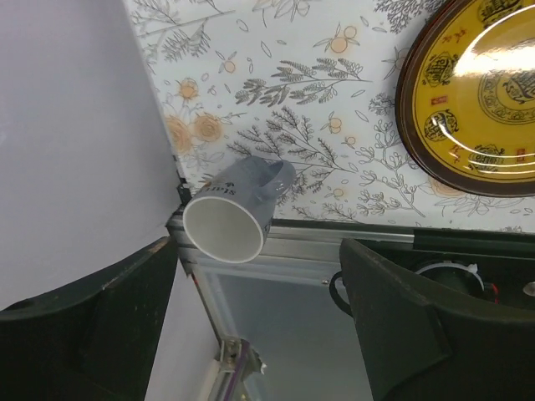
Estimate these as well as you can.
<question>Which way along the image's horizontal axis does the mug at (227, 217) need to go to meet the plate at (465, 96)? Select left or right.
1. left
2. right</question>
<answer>2</answer>
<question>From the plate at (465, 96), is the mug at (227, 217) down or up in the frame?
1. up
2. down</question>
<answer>2</answer>
